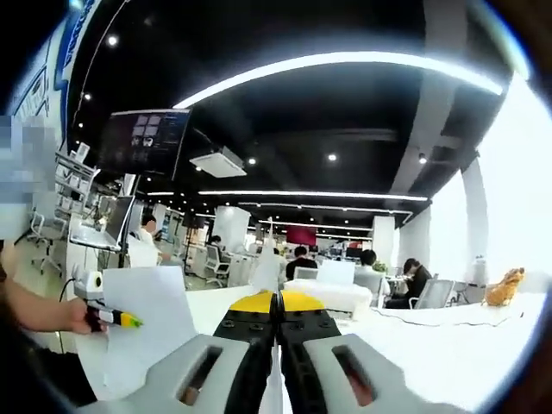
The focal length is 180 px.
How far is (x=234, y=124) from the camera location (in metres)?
2.760

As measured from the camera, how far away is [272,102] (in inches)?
88.52

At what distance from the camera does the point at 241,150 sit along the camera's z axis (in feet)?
11.325

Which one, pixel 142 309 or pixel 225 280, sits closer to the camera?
pixel 142 309

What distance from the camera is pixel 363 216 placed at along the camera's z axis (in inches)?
204.45

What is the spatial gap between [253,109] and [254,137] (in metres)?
0.668

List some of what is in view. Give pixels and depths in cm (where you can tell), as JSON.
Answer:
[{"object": "sheet", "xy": [147, 323], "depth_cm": 24.0}, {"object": "table", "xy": [448, 354]}]

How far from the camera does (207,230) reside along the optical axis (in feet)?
15.758

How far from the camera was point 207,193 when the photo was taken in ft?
16.486

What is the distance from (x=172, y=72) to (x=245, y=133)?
65.35 inches

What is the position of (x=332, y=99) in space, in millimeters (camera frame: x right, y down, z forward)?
(749, -1470, 2020)

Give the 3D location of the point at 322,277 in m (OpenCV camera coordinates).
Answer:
(0.276, 0.407, 1.020)

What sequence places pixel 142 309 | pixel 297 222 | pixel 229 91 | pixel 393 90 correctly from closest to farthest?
pixel 142 309 < pixel 393 90 < pixel 229 91 < pixel 297 222

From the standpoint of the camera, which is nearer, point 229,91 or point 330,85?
point 330,85

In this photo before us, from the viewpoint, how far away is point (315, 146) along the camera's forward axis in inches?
119.29

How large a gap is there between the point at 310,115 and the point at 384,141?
1.279 m

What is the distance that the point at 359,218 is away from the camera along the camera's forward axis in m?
5.202

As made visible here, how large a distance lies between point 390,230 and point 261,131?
468.2cm
